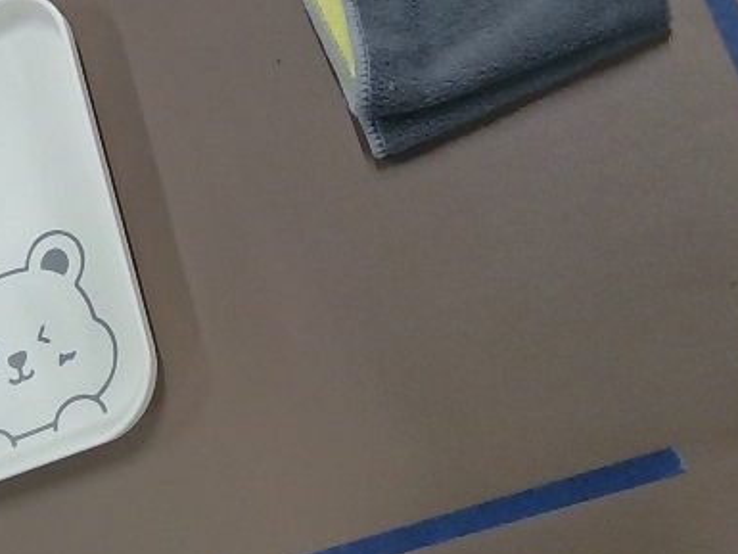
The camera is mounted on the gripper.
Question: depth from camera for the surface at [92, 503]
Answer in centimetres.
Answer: 37.9

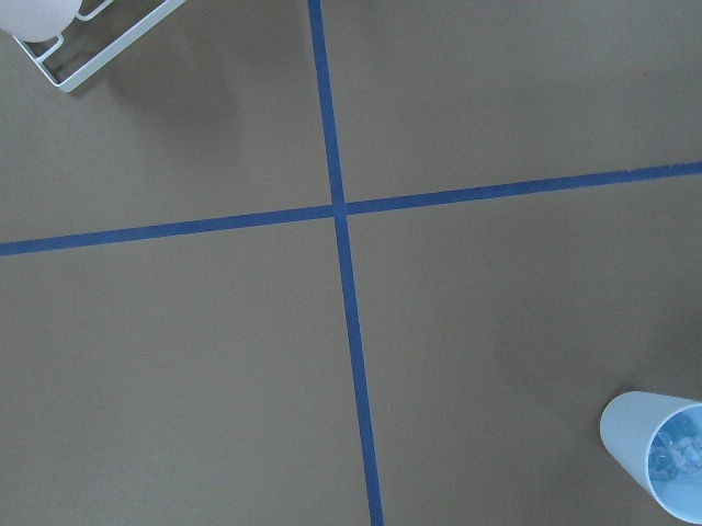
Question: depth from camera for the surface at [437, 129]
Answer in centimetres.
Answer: 40.8

